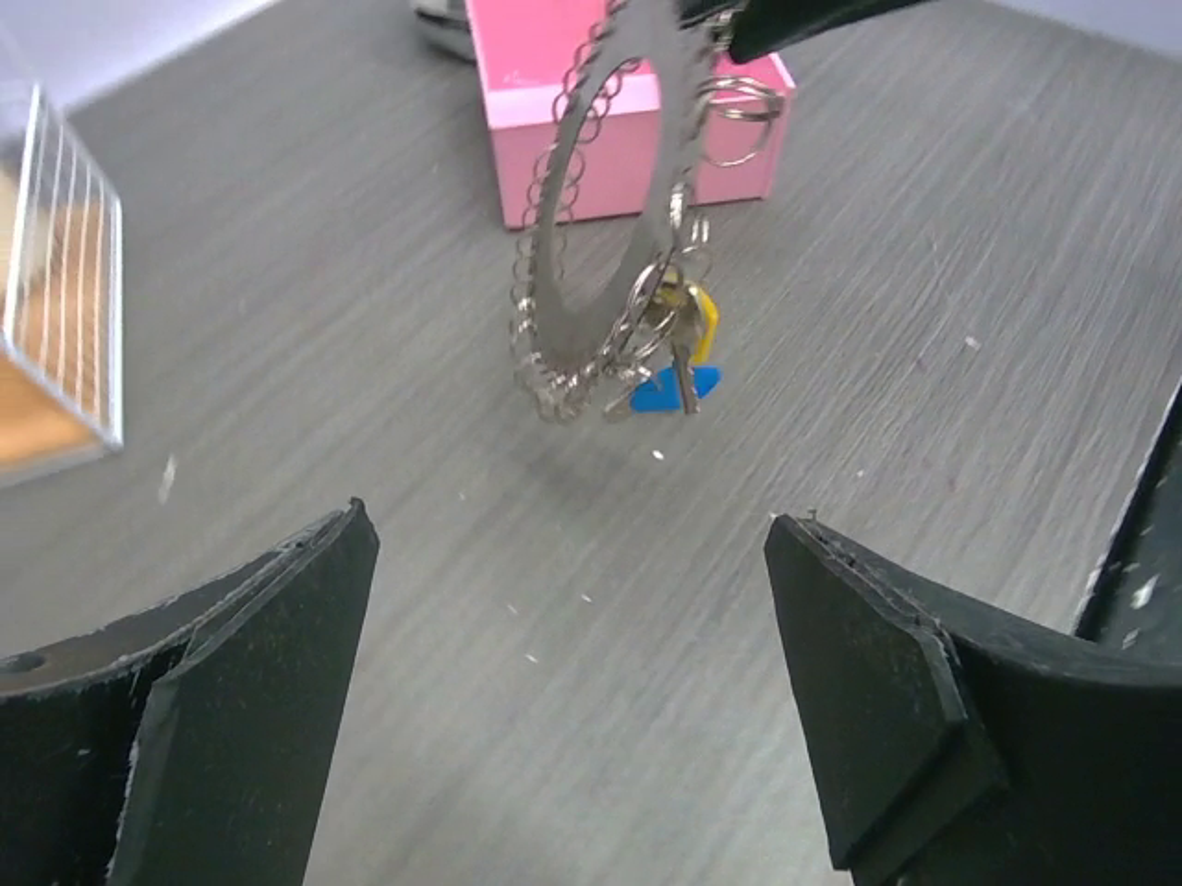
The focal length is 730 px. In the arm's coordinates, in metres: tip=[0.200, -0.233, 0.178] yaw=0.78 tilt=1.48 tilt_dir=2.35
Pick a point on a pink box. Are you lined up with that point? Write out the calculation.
Pink box: at (527, 37)
Where the gripper would land, going straight down: (590, 729)
Gap right in the image: about -0.038 m
Gap up in the image: about 0.431 m
Image right, in the arm's axes = (cos(yaw), sin(yaw)) = (cos(0.78), sin(0.78)) = (0.711, 0.703)
Image up, in the arm's axes = (-sin(yaw), cos(yaw)) = (-0.703, 0.711)
Move = gap right * image right + gap up * image up = -0.038 * (0.711, 0.703) + 0.431 * (-0.703, 0.711) = (-0.330, 0.280) m
New position = tip + move = (0.200, -0.233) + (-0.330, 0.280) = (-0.130, 0.047) m
Distance to move = sqrt((-0.330)^2 + 0.280^2) = 0.433 m
Lined up (within 0.02 m)? 0.433 >= 0.02, so no
